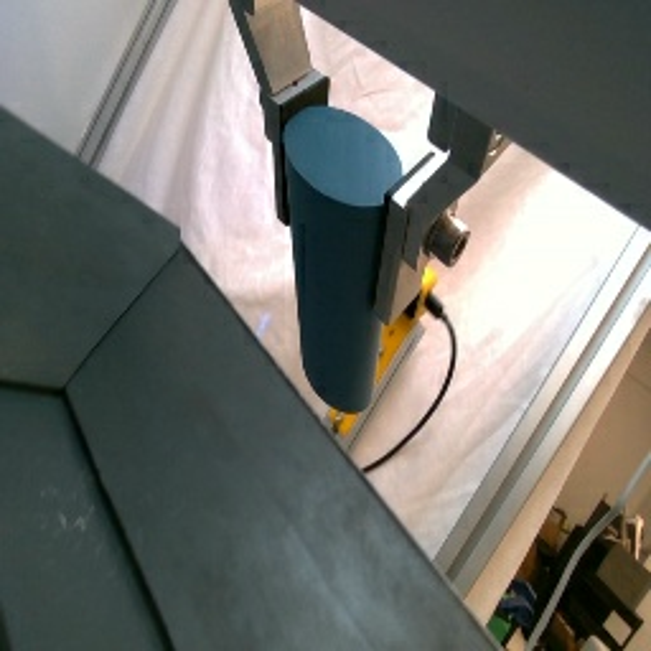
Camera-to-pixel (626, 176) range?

about 0.059 metres

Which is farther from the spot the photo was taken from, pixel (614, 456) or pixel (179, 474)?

pixel (614, 456)

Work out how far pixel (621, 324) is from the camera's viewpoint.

about 0.387 metres

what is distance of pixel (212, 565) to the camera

about 0.342 metres

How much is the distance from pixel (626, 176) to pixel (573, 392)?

about 0.387 metres

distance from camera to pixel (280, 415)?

about 0.438 metres

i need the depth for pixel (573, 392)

about 0.383 metres

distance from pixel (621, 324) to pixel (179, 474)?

about 0.447 metres

